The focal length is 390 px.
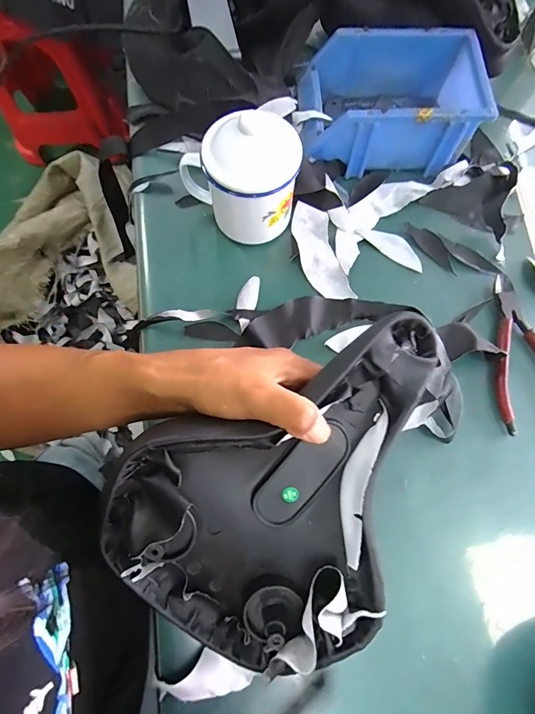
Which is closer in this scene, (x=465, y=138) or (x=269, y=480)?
(x=269, y=480)

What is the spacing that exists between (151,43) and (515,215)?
42.4 cm

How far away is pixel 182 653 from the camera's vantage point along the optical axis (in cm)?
29.4

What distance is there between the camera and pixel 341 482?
0.790 ft

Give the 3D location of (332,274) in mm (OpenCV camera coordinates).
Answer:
(65, -83, 390)

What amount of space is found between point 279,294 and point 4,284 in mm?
769

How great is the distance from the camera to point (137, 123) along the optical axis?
45.0cm

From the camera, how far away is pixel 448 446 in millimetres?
337

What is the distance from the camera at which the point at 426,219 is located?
16.33 inches

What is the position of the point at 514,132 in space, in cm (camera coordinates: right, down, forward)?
(28.8, -26.1, 45.2)

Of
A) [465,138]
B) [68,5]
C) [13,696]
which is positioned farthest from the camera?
[68,5]

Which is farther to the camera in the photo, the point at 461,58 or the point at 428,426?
the point at 461,58

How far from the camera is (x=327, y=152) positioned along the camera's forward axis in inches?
15.87

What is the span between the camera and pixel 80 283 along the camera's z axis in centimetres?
87.5

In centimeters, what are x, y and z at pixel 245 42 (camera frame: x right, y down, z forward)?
(-2.5, -35.8, 44.2)

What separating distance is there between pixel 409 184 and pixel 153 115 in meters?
0.296

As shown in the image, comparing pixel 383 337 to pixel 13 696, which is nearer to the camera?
pixel 13 696

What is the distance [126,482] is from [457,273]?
35.8cm

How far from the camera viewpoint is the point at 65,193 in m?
0.857

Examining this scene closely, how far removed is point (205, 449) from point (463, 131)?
0.385 meters

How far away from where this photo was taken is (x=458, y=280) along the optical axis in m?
0.390

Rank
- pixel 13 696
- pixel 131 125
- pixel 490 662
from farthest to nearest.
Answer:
pixel 131 125
pixel 490 662
pixel 13 696

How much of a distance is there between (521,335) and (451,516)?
0.185 m
